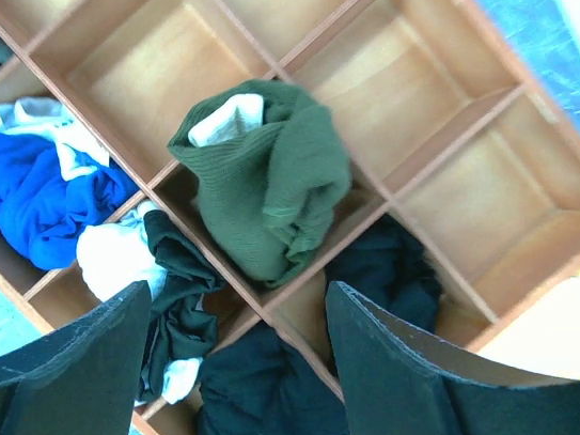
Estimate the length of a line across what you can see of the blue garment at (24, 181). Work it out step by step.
True size: about 5.1 cm
Edges: (0, 231), (46, 140)
Size in pixels = sqrt((46 - 0)^2 + (231 - 140)^2) = 102 px
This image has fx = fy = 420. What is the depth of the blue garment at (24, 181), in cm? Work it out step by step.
Depth = focal length * true size / size in pixels = 420 * 5.1 / 102 = 21.0 cm
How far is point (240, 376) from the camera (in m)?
0.203
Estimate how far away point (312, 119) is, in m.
0.158
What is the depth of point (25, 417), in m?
0.063
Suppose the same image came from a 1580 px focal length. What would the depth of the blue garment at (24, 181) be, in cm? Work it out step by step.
Depth = focal length * true size / size in pixels = 1580 * 5.1 / 102 = 79.0 cm
